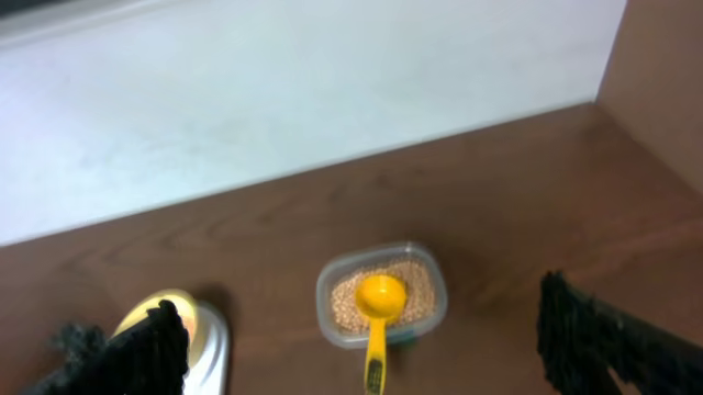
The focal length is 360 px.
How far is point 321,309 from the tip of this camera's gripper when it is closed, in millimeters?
369

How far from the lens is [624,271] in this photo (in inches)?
18.72

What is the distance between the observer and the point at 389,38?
557mm

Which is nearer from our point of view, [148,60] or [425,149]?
[148,60]

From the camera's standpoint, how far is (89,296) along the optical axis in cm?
61.8

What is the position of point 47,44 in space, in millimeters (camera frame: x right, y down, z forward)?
(-418, -211, 492)

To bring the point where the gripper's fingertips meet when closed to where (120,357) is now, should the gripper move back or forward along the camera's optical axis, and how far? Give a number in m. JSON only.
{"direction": "back", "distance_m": 0.022}

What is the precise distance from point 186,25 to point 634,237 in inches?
27.77

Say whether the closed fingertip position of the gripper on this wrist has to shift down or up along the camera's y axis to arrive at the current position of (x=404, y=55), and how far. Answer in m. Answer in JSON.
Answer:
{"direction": "up", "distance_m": 0.264}

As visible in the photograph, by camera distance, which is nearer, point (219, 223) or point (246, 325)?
point (246, 325)

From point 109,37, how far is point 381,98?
1.380 feet

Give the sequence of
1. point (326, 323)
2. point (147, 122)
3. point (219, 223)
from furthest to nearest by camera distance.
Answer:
point (219, 223) > point (147, 122) > point (326, 323)

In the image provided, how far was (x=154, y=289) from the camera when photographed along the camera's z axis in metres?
0.603

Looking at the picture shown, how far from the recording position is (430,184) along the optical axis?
644 millimetres

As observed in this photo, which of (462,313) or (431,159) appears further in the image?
(431,159)

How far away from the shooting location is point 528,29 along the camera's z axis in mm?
579

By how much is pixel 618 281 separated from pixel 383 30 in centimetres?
48.5

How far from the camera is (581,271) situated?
0.487 m

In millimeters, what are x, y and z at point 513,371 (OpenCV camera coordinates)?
(198, 210, 423)

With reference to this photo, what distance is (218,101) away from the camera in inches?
23.17

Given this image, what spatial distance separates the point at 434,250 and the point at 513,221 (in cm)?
13.7

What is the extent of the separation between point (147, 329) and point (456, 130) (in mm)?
699

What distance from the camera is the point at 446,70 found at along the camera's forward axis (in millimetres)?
611

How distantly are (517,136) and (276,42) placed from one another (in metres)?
0.475

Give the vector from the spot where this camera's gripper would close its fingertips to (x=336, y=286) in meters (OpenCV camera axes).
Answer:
(-0.015, 0.089, 0.388)

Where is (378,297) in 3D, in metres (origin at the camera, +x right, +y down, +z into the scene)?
(0.039, 0.133, 0.464)

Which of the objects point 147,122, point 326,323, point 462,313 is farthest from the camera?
point 147,122
